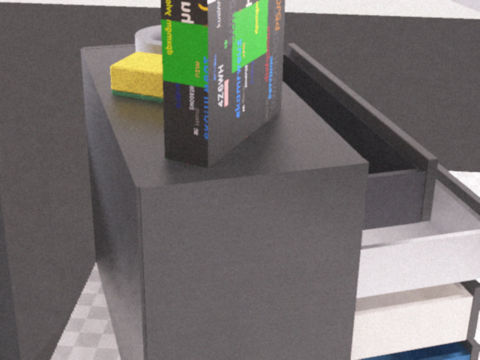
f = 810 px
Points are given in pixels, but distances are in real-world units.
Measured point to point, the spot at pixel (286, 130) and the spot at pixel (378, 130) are 14.0 cm apart.
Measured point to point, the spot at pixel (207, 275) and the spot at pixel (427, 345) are 33.1 cm apart.
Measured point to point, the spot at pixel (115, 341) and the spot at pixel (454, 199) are 52.4 cm apart.
